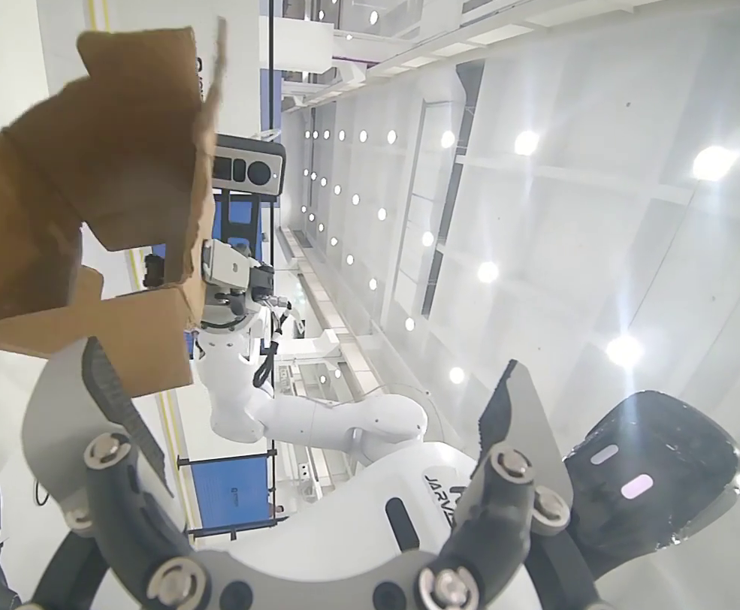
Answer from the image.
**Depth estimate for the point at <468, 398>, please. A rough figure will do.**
230 in

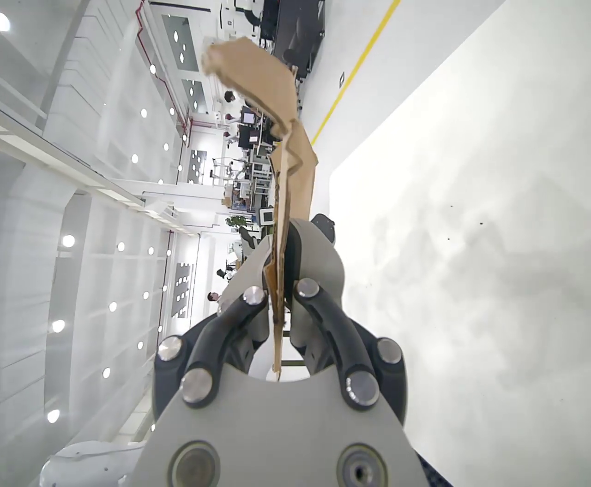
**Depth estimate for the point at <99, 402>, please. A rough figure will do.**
158 in

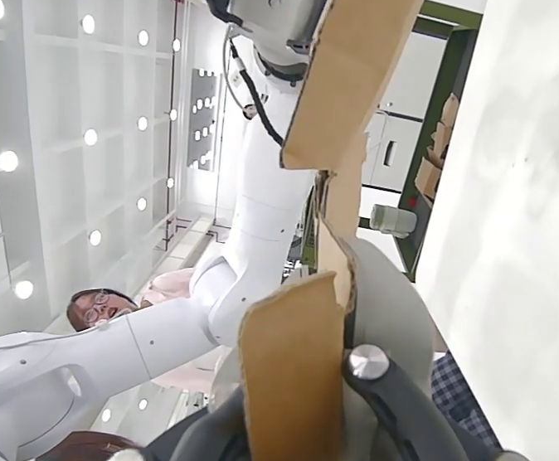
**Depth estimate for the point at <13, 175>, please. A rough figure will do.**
182 in

